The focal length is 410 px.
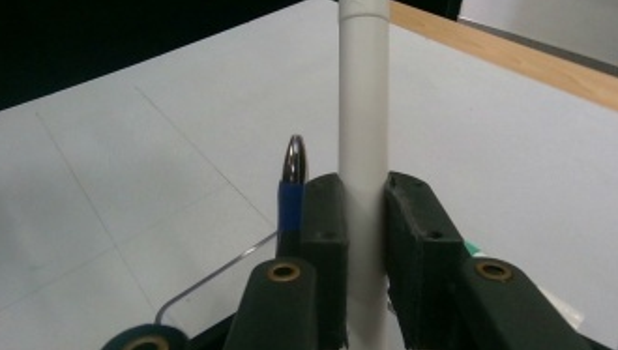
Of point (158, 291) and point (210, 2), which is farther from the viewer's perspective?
point (210, 2)

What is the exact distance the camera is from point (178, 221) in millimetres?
297

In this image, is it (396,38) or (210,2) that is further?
(210,2)

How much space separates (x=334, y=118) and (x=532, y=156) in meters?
0.170

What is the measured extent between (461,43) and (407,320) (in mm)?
478

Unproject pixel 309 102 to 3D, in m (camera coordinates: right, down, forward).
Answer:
(0.001, -0.071, 0.397)

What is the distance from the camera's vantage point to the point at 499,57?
0.460m

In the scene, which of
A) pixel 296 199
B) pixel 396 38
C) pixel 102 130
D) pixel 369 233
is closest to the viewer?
pixel 369 233

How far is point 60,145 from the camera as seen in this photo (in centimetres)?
37.3

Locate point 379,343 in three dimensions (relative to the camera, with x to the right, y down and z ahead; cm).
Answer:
(1.8, 4.3, 10.2)

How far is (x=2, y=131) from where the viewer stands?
15.47 inches

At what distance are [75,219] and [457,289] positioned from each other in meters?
0.307

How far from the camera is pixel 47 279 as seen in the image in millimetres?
267

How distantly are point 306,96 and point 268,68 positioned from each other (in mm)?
73

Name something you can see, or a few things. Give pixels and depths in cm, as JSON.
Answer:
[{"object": "white pen", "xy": [362, 120], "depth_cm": 10.1}]

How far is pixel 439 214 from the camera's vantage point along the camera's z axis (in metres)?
0.085

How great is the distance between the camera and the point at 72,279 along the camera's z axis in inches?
10.45

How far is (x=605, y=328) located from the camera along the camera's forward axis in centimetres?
21.0
